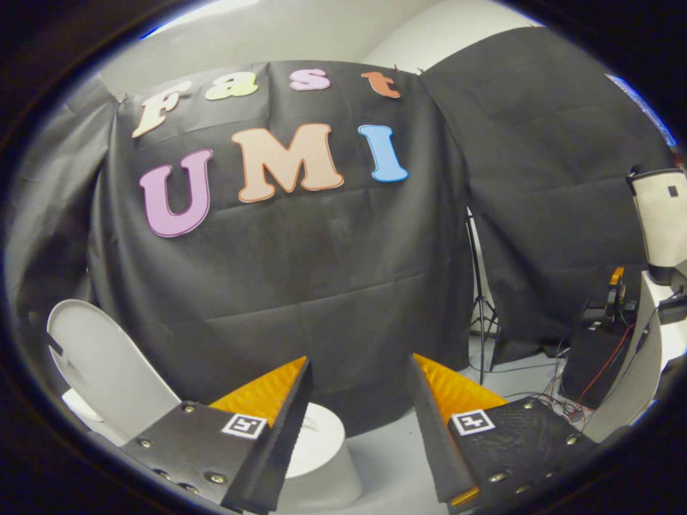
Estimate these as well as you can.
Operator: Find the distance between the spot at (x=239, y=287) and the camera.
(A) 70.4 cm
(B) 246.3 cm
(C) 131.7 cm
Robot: A
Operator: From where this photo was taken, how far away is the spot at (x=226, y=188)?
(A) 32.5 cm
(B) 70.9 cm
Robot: B
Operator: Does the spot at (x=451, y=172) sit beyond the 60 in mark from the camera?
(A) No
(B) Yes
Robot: A
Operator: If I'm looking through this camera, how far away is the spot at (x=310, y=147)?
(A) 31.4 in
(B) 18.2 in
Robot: A
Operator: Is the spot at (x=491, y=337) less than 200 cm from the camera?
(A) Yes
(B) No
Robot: A
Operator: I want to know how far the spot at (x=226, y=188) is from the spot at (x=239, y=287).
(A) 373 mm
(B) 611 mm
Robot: A
